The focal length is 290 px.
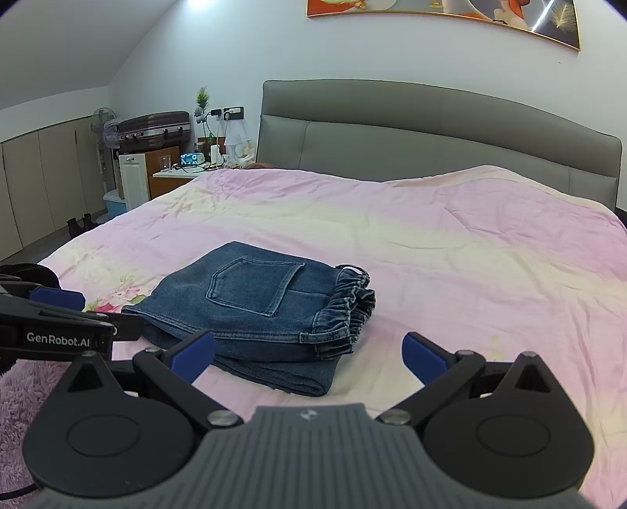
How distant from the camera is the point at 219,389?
0.33 meters

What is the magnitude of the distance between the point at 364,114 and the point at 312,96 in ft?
0.95

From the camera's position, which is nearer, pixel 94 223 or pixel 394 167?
pixel 394 167

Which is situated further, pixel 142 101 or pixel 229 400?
pixel 142 101

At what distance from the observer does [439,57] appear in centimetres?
103.3

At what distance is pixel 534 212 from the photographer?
2.416ft

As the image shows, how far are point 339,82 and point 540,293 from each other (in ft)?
4.08

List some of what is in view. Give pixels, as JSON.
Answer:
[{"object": "fluffy purple rug", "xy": [23, 396]}]

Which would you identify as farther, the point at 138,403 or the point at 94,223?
the point at 94,223

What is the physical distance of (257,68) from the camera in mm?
1438

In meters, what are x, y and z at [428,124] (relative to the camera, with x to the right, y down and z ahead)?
(0.502, -0.607, 1.098)

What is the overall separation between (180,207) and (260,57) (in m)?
1.20

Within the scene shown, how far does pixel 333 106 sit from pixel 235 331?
4.088ft

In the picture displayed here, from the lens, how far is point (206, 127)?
173.2cm

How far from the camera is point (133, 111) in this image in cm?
198.2

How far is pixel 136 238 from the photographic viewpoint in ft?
2.20

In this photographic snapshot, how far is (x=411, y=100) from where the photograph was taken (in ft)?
3.60

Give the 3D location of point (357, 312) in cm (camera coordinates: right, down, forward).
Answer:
(6.0, 6.3, 38.3)
